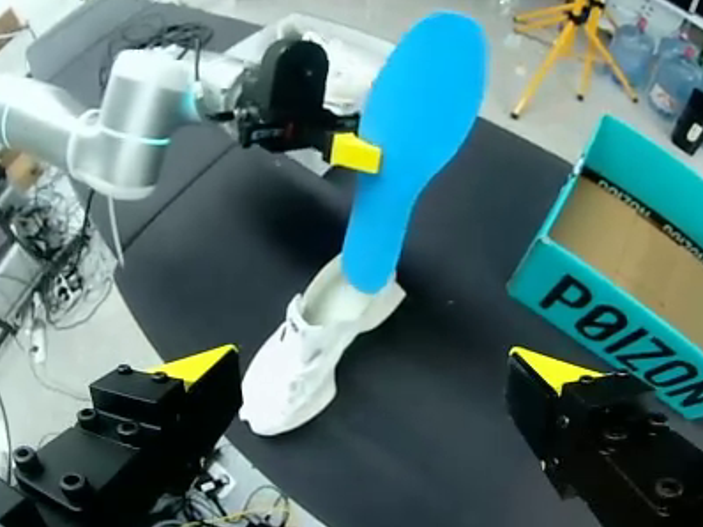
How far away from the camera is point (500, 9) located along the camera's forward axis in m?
2.181

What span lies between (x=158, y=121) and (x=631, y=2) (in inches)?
125.49

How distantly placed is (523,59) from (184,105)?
221.5 cm

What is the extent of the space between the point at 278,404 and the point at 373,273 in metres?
0.207

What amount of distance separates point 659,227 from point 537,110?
142.6 cm

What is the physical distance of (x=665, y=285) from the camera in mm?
461

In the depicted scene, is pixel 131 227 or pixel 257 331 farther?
pixel 131 227

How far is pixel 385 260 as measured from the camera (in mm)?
326

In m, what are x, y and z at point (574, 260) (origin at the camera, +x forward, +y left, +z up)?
(0.353, -0.240, -0.002)

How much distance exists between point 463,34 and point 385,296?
1.175 ft

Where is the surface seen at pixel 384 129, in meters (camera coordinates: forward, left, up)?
(0.278, -0.025, 0.104)

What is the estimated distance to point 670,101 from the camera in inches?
55.80

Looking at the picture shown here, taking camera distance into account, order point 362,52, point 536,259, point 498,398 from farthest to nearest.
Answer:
point 362,52, point 498,398, point 536,259

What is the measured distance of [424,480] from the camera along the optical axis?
416 millimetres

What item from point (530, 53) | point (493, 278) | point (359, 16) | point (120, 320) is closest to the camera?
point (493, 278)

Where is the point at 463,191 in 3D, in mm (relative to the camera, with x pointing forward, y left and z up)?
(591, -185, 117)

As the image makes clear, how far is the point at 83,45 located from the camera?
46.63 inches

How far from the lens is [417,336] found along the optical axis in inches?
19.68

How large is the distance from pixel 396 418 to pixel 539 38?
2.592 metres

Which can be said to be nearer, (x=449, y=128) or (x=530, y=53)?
(x=449, y=128)

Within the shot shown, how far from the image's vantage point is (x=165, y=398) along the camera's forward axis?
72mm

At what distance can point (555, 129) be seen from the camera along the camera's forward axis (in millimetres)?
1583
